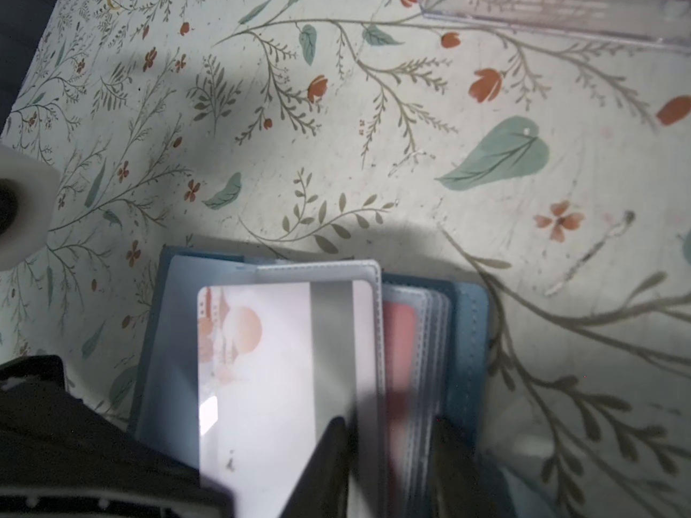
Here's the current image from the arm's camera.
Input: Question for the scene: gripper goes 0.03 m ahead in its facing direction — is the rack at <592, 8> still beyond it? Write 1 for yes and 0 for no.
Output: 1
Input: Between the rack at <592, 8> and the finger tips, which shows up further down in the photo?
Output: the finger tips
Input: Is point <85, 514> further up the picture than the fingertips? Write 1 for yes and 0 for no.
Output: 0
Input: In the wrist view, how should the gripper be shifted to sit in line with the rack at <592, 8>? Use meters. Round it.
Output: 0.06 m right, then 0.10 m up
